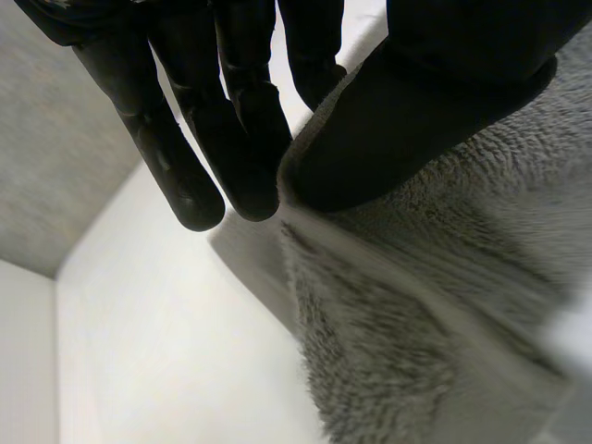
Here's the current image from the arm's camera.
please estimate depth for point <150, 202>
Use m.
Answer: 0.545 m.
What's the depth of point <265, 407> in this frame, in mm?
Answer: 235 mm.
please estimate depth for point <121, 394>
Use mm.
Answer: 349 mm.
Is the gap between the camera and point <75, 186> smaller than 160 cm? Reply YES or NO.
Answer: YES.
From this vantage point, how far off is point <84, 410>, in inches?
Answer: 14.9 in.
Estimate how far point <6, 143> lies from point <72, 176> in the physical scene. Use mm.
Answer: 100 mm.
